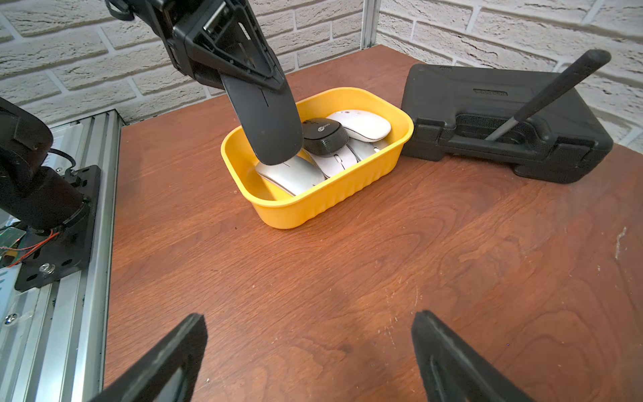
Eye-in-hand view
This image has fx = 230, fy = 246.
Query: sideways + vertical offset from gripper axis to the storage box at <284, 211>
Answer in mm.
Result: You'd move 31 millimeters left and 37 millimeters down.
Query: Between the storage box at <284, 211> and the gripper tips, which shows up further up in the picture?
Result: The storage box at <284, 211> is further up in the picture.
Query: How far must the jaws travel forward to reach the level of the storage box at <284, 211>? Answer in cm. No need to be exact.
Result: Approximately 16 centimeters.
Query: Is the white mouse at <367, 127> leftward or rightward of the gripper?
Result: Confirmed: right.
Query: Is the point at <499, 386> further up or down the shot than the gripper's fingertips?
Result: The point at <499, 386> is further down in the shot.
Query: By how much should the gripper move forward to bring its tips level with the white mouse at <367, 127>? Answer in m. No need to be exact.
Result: Roughly 0.27 meters.
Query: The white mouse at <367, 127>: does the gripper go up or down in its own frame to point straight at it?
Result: Move up.
